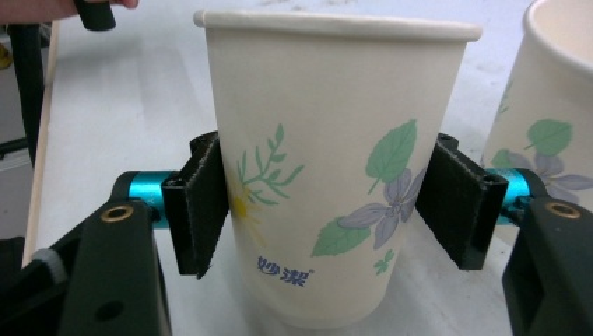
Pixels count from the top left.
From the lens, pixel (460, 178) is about 78 mm away.
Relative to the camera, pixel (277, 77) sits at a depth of 61 mm.
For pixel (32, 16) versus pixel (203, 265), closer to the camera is pixel (203, 265).
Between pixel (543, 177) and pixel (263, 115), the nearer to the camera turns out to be pixel (263, 115).
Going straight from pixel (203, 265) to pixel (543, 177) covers 112 mm.
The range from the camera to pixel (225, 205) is 96 mm.
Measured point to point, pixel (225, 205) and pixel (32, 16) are 263 mm apart.
